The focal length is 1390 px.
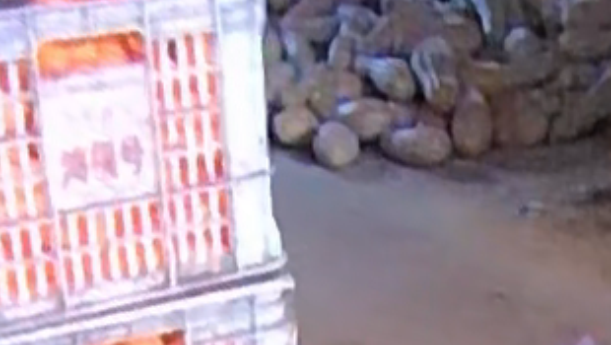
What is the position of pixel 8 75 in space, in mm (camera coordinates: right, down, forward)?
(-254, -83, 1223)

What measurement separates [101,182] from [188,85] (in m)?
0.12

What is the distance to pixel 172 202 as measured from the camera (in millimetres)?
1297

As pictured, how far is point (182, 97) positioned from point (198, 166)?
6.6cm

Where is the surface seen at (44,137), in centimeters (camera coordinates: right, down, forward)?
(-22.9, -3.1, 124.7)

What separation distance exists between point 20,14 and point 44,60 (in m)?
0.04

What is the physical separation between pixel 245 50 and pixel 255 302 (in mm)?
237

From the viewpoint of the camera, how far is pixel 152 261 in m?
1.29

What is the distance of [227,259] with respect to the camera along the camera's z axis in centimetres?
131.8

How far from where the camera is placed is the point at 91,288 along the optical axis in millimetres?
1268

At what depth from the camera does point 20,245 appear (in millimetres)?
1238

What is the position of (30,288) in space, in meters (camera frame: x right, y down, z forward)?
(-0.242, 0.103, 1.247)

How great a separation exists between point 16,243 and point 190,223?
0.16m

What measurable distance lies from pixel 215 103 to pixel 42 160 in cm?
17.0

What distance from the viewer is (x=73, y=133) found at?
1.26 m

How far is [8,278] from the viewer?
4.043 feet

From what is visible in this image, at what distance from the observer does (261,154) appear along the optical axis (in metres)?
1.34

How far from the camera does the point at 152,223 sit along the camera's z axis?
1293mm
